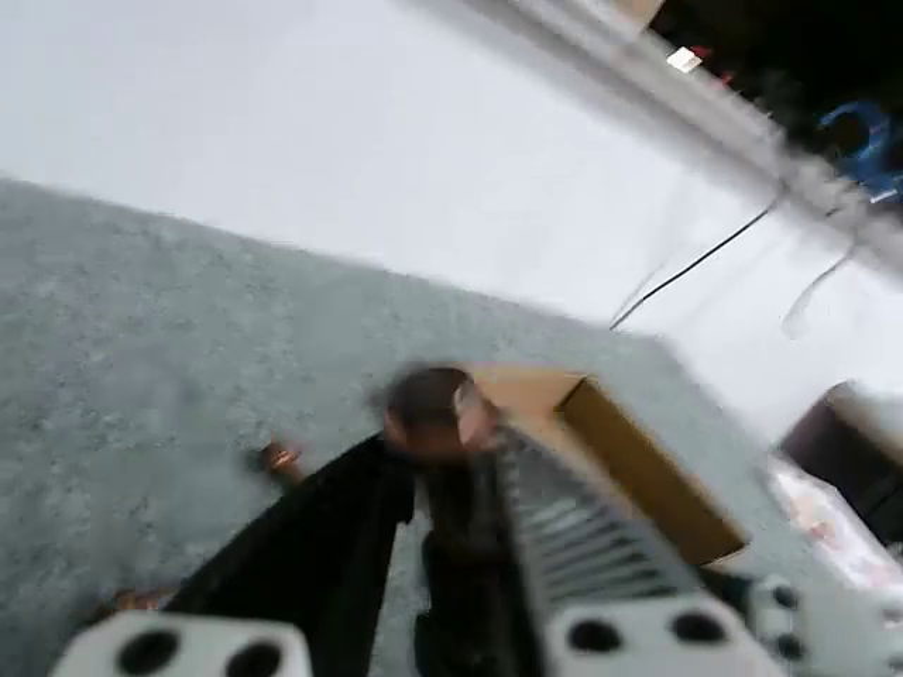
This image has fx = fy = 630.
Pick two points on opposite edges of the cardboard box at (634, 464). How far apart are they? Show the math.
Actual size ≈ 17.8 cm
Edges: (510, 367), (740, 548)
Size in the image = √((740 - 510)² + (548 - 367)²) = 293 px
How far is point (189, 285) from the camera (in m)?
0.355
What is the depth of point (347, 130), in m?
0.464
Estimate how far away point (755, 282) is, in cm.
83.3
